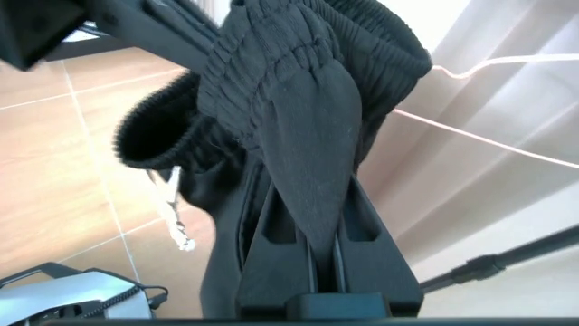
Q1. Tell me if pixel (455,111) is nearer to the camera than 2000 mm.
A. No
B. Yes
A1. B.

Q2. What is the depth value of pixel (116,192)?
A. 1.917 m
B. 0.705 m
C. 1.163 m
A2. C.

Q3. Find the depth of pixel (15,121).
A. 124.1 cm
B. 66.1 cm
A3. A.

